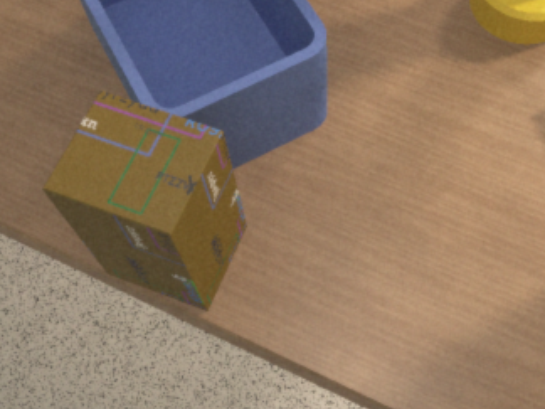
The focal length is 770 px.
Work out how far the box at (152, 197) is from pixel (101, 164). (in cm) Return JSON. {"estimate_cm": 3.4}
Which lies at the greater depth: the bin at (201, 12) or the box at (152, 197)? Return JSON. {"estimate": "bin"}
How far is pixel (157, 350) beyond pixel (155, 211) as seen from the camera, in cm? Return JSON. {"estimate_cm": 89.6}
Compute the norm of the vector from the bin at (201, 12) to pixel (157, 350). (in cm) Return JSON. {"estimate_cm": 80.1}
Looking at this photo, what's the depth of pixel (285, 118), in cm? Return JSON. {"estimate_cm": 52.2}
What's the camera depth reading for pixel (69, 101), in cm? Return JSON. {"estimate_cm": 57.8}
